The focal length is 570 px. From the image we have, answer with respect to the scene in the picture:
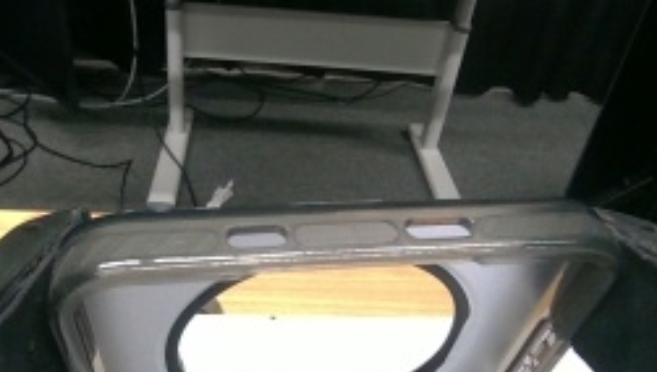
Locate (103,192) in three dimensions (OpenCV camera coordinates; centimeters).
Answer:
(-59.5, 1.7, 145.7)

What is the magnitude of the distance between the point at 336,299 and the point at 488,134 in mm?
1757

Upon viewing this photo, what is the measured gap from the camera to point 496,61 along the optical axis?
211.2cm

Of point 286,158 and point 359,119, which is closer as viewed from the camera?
point 286,158

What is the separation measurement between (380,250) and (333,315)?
0.727 feet

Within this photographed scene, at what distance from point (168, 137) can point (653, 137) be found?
119.2cm

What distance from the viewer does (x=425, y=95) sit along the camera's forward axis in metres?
2.12

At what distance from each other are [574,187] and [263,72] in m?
1.19

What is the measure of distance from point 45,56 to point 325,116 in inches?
34.18

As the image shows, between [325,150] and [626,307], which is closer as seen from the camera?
[626,307]

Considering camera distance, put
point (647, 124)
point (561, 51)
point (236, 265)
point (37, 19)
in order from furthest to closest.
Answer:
point (561, 51) > point (37, 19) > point (647, 124) > point (236, 265)

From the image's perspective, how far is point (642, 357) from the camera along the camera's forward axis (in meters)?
0.09

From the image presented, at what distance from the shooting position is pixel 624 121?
1.17 m

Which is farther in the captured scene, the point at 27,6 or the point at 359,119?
the point at 359,119

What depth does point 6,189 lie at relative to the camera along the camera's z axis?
1.41 metres

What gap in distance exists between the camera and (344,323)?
28.4 centimetres

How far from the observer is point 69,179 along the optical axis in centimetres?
147.5

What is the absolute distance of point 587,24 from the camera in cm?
204.9

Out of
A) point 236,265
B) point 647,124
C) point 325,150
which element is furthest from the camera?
point 325,150

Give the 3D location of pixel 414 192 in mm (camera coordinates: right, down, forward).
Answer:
(237, 21, 1624)

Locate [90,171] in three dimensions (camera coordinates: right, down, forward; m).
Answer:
(-0.654, -0.040, 1.514)

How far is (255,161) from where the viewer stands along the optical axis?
1.64 metres

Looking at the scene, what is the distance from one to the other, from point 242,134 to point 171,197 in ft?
1.24
